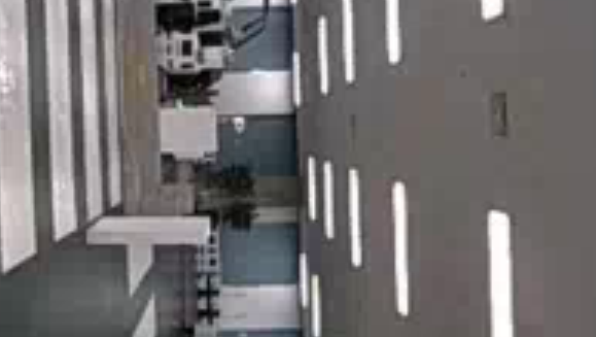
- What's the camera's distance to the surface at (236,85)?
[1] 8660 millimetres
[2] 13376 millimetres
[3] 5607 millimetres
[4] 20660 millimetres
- 2
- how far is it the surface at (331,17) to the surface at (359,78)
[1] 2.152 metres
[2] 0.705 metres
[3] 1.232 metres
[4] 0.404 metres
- 1
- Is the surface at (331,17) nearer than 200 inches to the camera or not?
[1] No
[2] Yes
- 1
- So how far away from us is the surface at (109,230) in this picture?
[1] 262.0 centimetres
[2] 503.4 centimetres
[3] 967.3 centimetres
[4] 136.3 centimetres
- 2
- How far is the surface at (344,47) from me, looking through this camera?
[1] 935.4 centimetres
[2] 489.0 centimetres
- 1
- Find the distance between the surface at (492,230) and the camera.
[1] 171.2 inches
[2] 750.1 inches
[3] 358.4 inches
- 1
